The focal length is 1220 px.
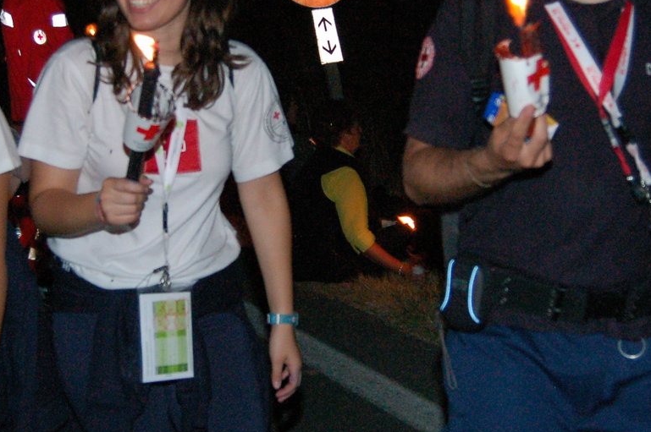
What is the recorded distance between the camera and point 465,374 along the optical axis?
3300 mm

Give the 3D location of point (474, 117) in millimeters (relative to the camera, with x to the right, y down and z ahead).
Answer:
(392, -259, 3234)

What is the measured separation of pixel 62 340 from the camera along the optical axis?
3.59 m

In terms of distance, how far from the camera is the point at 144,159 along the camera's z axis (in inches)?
129

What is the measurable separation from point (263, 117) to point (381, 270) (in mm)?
6182

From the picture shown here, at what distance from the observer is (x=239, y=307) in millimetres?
3822

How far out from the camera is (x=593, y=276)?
3225 millimetres

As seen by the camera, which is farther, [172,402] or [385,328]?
[385,328]

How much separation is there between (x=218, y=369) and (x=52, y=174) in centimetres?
76

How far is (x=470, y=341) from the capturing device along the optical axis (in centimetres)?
332

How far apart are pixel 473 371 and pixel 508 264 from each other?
0.30 m

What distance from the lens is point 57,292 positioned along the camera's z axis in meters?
3.70

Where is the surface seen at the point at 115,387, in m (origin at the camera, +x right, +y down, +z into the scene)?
(-0.60, 0.49, 3.52)

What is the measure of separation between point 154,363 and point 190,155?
0.61m

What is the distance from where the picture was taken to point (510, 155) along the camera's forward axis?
9.14 ft

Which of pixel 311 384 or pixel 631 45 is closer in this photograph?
pixel 631 45

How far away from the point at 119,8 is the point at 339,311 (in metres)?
5.19

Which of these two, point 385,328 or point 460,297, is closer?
point 460,297

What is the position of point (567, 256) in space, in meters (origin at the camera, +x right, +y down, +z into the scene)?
(0.63, 0.10, 3.22)

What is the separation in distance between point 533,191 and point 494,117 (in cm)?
40

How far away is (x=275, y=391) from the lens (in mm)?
4036
